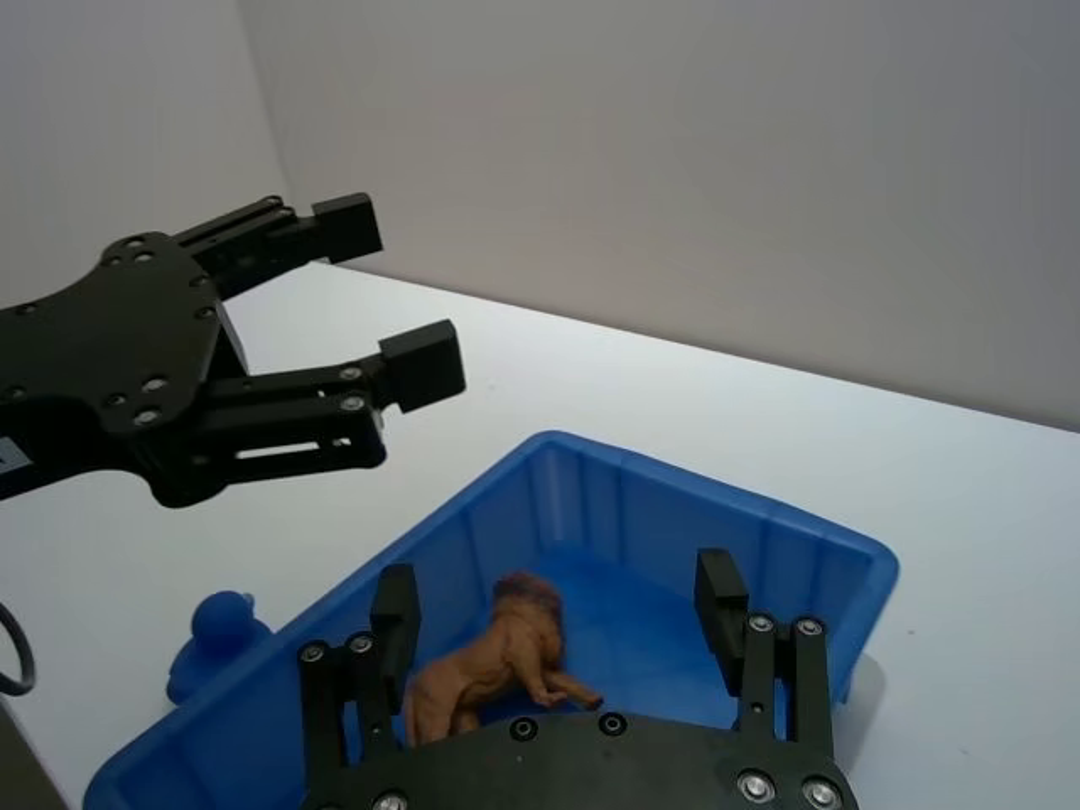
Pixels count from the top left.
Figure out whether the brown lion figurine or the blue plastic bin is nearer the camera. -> the brown lion figurine
